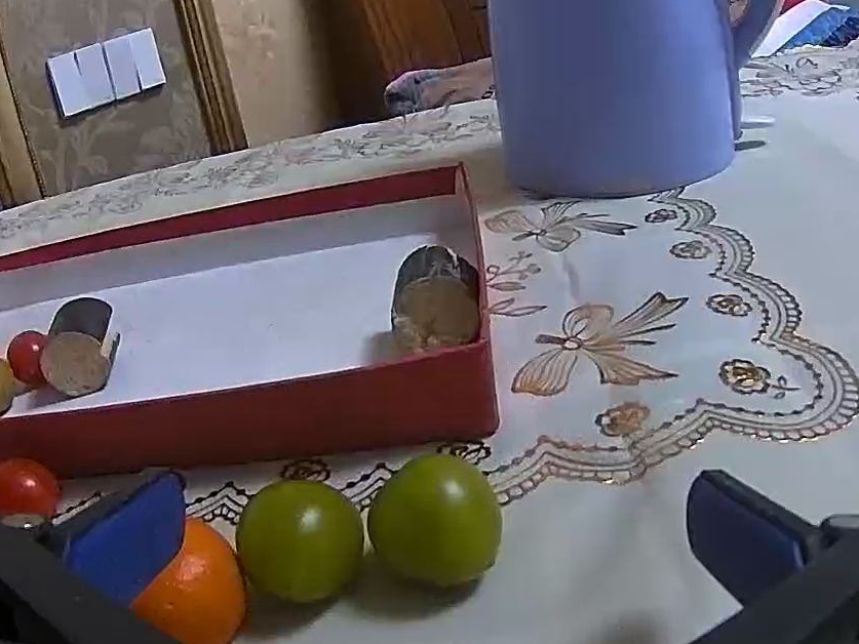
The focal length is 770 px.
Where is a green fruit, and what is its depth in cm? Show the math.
Location: (436, 516)
Edge pixels: (368, 520), (501, 520)
Apparent size = 501 - 368 = 133 px
Actual size ≈ 3.4 cm
Distance = focal length × actual size / apparent size = 770 × 3.4 / 133 = 19.7 cm
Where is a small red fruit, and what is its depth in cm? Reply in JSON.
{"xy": [21, 483], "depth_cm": 23.4}
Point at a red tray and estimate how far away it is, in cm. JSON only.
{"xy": [248, 312], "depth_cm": 36.6}
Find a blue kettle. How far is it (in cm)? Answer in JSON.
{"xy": [619, 52], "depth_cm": 40.4}
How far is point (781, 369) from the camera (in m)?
0.245
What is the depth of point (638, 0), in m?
0.394
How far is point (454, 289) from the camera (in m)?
0.287
